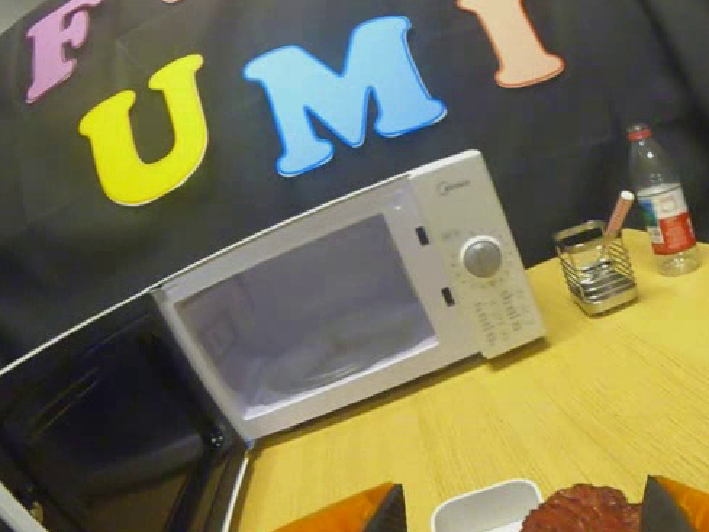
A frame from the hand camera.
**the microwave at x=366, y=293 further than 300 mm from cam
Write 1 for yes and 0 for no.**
1

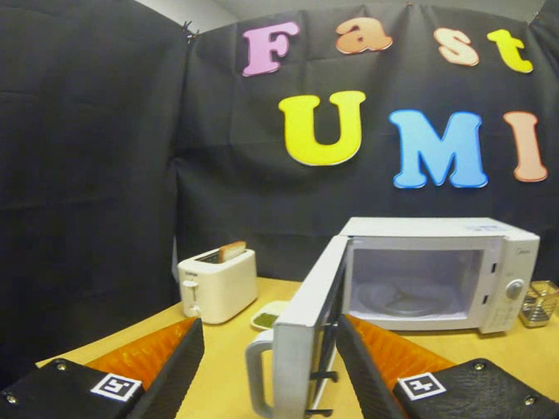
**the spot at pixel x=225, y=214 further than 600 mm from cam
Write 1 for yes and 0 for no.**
1

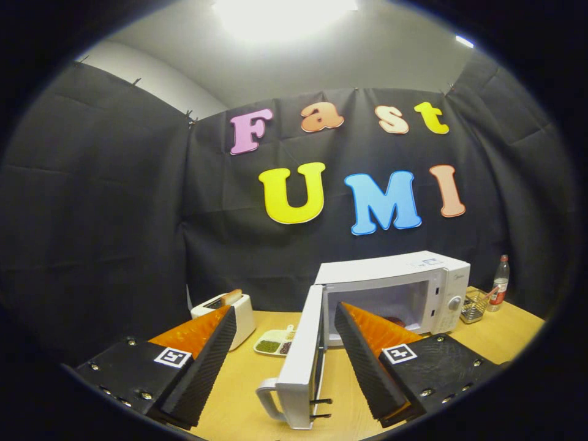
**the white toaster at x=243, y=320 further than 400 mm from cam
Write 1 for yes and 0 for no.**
1

